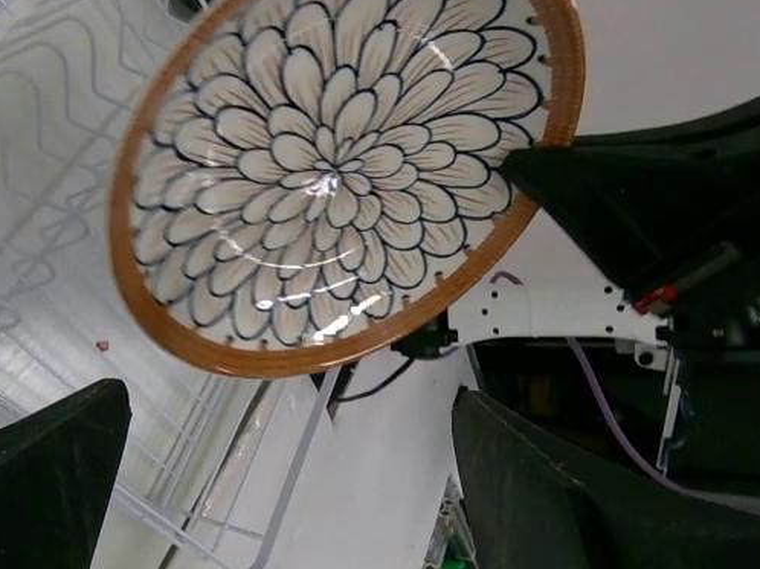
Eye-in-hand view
State the distance between the gripper fingertips and the brown-and-white radial-patterned plate at column 309, row 196. Report lengths in millimetres. A rough figure will do.
The brown-and-white radial-patterned plate at column 309, row 196 is 143 millimetres away.

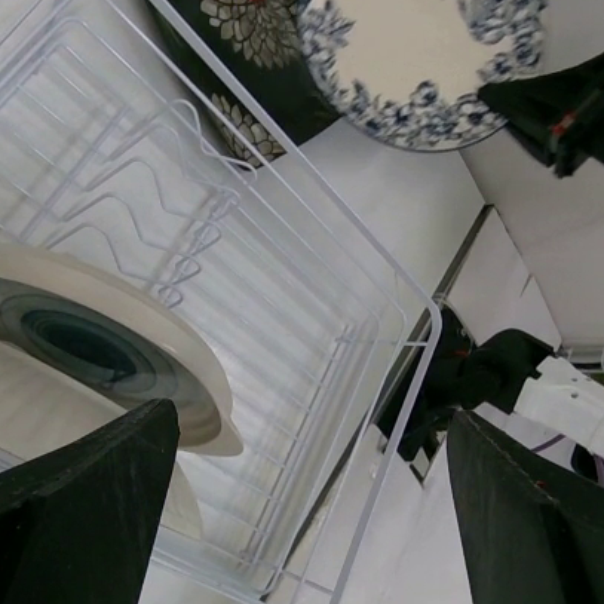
State the distance between the gripper fingertips and the blue-patterned plate at column 399, row 60. Report lengths in millimetres. A rough figure will do.
The blue-patterned plate at column 399, row 60 is 449 millimetres away.

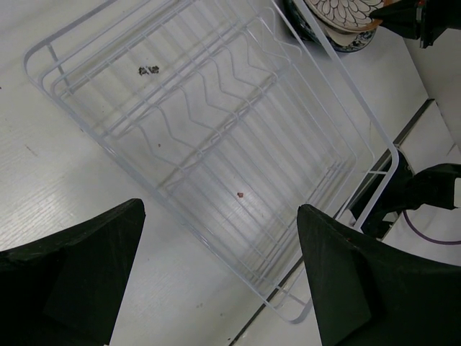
State the distance between the gripper fingertips and the rack at column 192, row 91. Report lengths in millimetres. A rough figure will do.
The rack at column 192, row 91 is 300 millimetres away.

